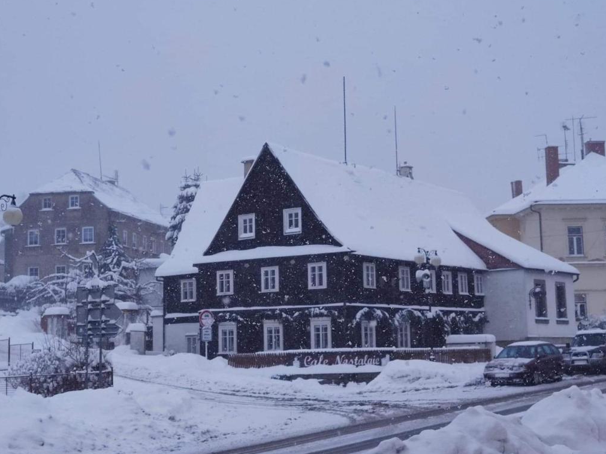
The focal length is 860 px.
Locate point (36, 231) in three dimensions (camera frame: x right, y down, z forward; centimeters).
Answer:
(-2447, 42, 7934)

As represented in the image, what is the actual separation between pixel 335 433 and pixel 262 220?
2672 cm

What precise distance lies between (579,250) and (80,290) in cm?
3964

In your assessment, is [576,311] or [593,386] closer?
[593,386]

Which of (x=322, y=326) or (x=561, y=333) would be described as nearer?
(x=322, y=326)

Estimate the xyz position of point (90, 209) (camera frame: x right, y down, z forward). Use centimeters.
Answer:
(-1952, -157, 7932)

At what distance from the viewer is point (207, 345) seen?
45.0 metres

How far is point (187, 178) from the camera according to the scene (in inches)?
2974

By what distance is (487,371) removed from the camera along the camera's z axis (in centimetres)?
3015

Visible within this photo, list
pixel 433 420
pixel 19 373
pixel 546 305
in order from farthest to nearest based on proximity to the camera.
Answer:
1. pixel 546 305
2. pixel 19 373
3. pixel 433 420

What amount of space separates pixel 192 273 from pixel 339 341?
12.3m

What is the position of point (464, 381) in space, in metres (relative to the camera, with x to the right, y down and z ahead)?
(5.97, 5.71, 31.49)

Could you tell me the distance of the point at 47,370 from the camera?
78.5 ft

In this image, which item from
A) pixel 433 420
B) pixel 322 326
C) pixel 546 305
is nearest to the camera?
pixel 433 420

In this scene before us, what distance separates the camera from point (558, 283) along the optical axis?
166 ft

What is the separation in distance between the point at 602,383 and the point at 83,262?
54378 mm

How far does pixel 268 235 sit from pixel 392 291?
275 inches

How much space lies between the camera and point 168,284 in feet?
167

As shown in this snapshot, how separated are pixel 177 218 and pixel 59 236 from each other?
1234 centimetres

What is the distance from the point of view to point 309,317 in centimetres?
4163

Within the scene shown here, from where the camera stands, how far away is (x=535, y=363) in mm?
30030

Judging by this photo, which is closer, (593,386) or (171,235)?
(593,386)

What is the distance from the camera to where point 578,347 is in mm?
33871
